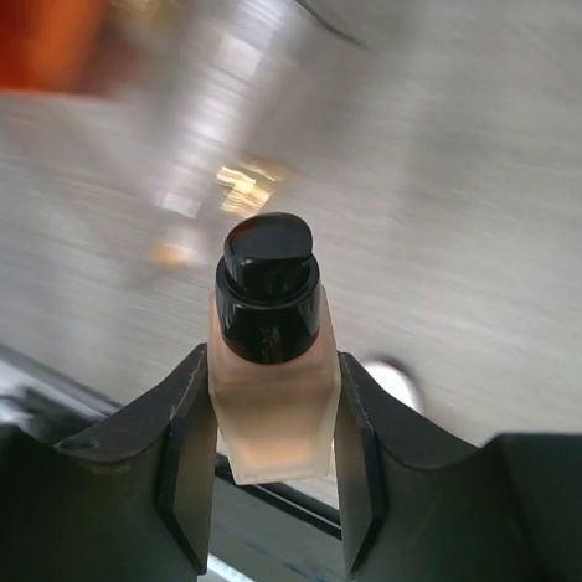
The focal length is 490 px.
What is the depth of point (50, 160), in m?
0.46
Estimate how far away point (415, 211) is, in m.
0.32
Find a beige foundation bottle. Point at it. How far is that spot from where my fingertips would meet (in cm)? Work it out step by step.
Where the fingertips would meet: at (279, 356), depth ≈ 14.9 cm
Beige foundation bottle: at (274, 362), depth ≈ 11.5 cm
Forward = object depth − fingertip depth = 11.5 − 14.9 = -3.4 cm
Right of the fingertips ≈ 0.0 cm
Down from the fingertips ≈ -0.2 cm
Straight-line distance = √(forward² + right² + down²) = √((-3.4)² + 0.0² + (-0.2)²) = 3.4 cm
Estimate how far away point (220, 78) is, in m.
0.36
